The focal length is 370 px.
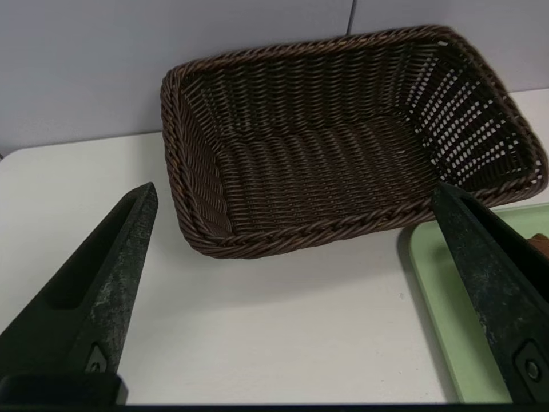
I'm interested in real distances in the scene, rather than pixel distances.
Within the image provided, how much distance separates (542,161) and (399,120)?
0.536 ft

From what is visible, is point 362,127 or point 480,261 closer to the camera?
point 480,261

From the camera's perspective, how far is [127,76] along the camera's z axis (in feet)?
1.203

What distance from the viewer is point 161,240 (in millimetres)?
367

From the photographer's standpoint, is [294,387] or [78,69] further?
[78,69]

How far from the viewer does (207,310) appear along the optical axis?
0.335 meters

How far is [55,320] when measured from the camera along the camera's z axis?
0.223ft

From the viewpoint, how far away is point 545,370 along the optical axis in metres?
0.073

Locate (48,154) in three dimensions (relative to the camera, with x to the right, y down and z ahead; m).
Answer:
(-0.265, -0.060, 0.418)

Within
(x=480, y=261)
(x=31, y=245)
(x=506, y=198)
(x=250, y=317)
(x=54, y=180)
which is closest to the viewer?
(x=480, y=261)

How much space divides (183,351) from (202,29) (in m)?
0.291

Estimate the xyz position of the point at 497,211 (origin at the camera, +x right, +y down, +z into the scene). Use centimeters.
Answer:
(22.5, 0.5, 37.9)

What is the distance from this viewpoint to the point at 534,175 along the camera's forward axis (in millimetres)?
293

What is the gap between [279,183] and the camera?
1.271 feet

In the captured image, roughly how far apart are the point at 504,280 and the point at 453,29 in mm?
380

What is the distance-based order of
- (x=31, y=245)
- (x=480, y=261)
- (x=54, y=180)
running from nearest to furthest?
1. (x=480, y=261)
2. (x=31, y=245)
3. (x=54, y=180)

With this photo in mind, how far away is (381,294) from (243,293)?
127 millimetres

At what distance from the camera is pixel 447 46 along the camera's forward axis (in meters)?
0.369

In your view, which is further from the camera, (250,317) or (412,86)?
(412,86)

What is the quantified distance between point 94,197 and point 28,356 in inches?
14.37

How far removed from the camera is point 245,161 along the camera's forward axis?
0.400 metres

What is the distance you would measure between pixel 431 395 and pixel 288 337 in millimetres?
124

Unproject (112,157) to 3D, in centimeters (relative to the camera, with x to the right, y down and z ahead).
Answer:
(-18.6, -5.6, 41.6)
